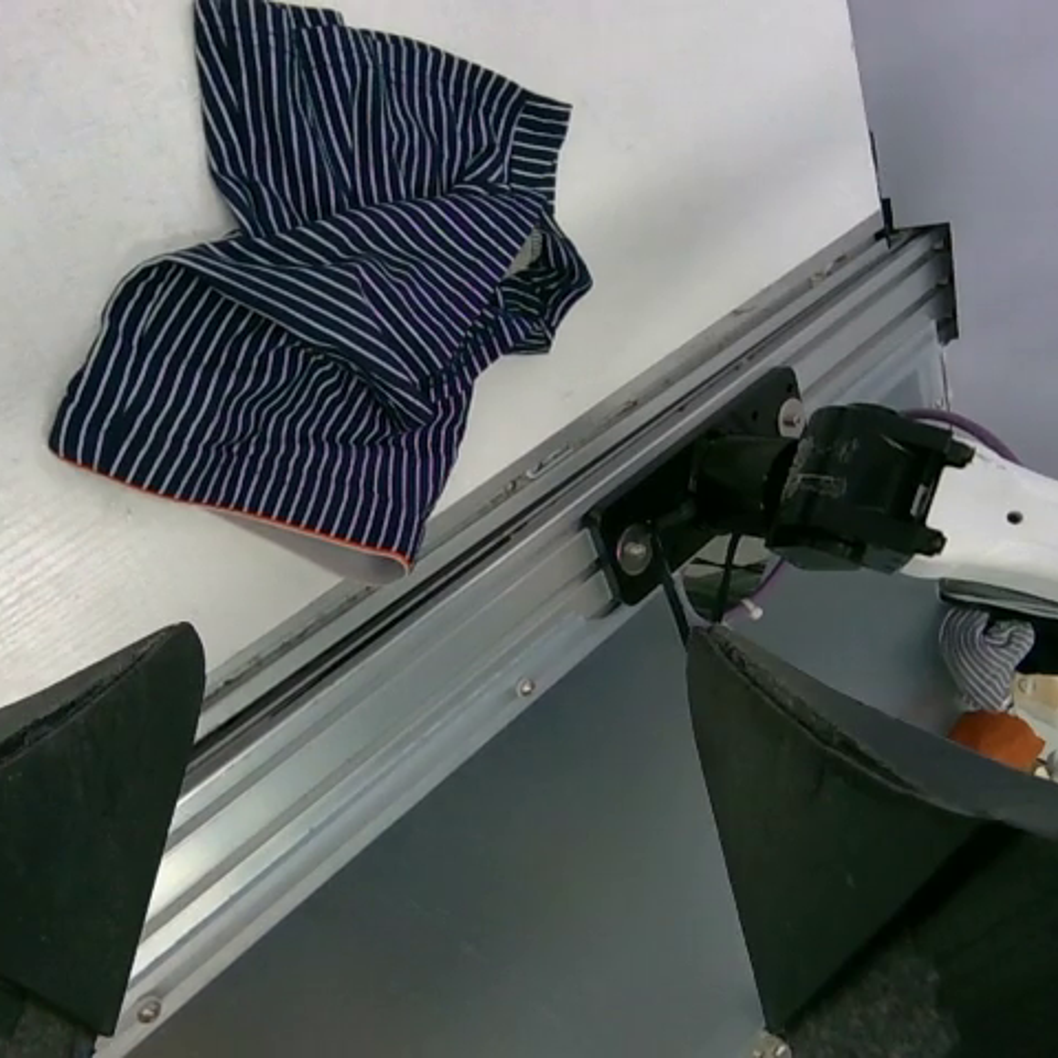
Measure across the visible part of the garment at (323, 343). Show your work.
Actual span ≈ 22.6 cm
Edges: (262, 522), (427, 47)
Span in pixels = √((427 − 262)² + (522 − 47)²) = 503 px
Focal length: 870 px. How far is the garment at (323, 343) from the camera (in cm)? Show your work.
Distance from the camera = focal length × actual span ÷ span in pixels = 870 × 22.6 ÷ 503 = 39.1 cm
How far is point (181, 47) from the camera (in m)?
0.333
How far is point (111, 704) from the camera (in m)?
0.110
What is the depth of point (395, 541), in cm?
37.7
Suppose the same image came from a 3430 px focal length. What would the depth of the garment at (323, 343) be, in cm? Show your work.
Distance from the camera = focal length × actual span ÷ span in pixels = 3430 × 22.6 ÷ 503 = 154.1 cm
